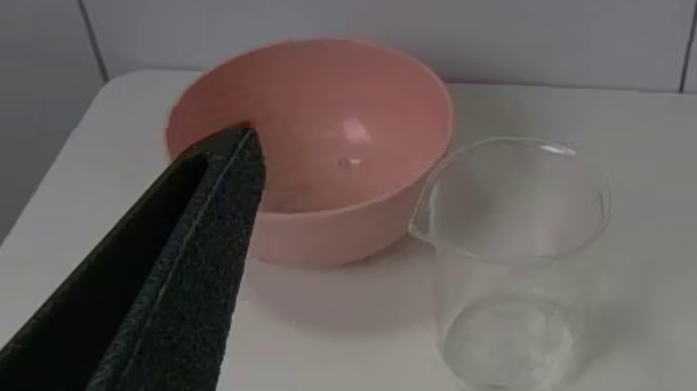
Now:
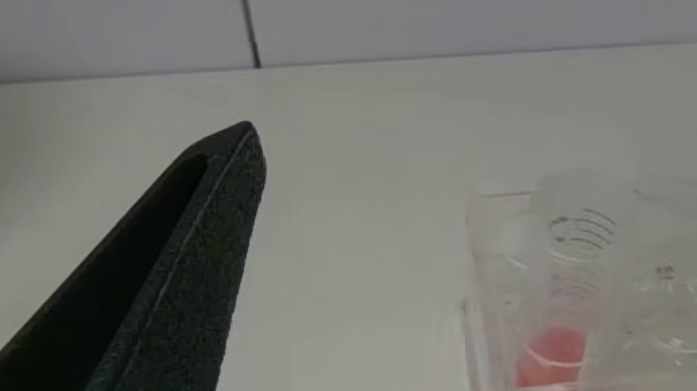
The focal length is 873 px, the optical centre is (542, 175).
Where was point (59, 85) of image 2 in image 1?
[536, 92]
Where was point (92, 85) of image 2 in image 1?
[560, 95]
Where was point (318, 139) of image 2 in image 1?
out of view
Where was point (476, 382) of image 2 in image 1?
out of view
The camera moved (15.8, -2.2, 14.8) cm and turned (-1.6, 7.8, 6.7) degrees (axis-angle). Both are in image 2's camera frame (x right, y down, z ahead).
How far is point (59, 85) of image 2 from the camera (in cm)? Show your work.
Same point in image 1: (536, 92)
Lens distortion: small
Without the rotation = (536, 92) rotated by (1.6, -7.8, -6.7) degrees = (405, 75)
Disparity in x = 405 − 59 = 346 px
Pixels from centre = 405 − 542 = -137 px
Depth = (focal length × move right − pixels from centre × move ahead) ÷ disparity = (873 × 15.8 − (-137) × 14.8) ÷ 346 = (13793.4 − (-2027.6)) ÷ 346 = 15821 ÷ 346 = 45.7 cm
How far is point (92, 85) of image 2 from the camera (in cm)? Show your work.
Same point in image 1: (560, 95)
Lens distortion: small
Without the rotation = (560, 95) rotated by (1.6, -7.8, -6.7) degrees = (430, 75)
Disparity in x = 430 − 92 = 338 px
Pixels from centre = 430 − 542 = -112 px
Depth = (focal length × move right − pixels from centre × move ahead) ÷ disparity = (873 × 15.8 − (-112) × 14.8) ÷ 338 = (13793.4 − (-1657.6)) ÷ 338 = 15451 ÷ 338 = 45.7 cm
